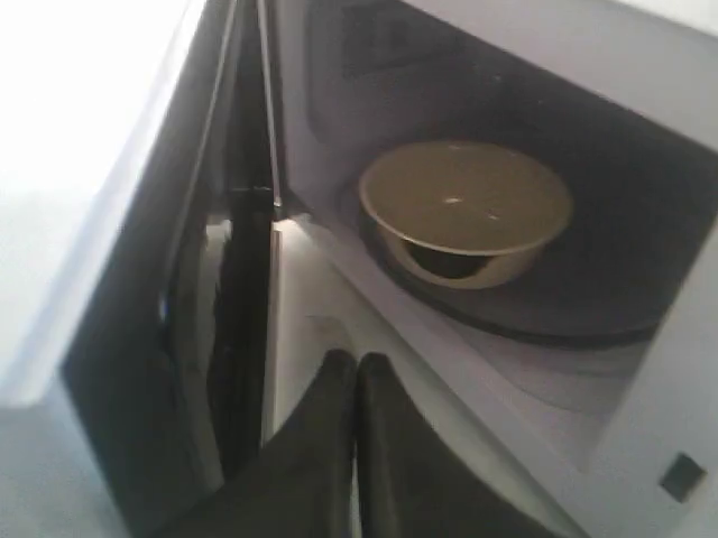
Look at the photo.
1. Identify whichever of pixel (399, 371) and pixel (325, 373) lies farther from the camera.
pixel (399, 371)
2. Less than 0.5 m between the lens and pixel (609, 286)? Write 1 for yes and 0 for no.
1
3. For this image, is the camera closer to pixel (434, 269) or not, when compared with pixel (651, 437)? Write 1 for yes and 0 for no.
0
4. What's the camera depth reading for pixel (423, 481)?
0.070 m
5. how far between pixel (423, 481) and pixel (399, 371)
0.318 m
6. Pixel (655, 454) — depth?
0.195 m
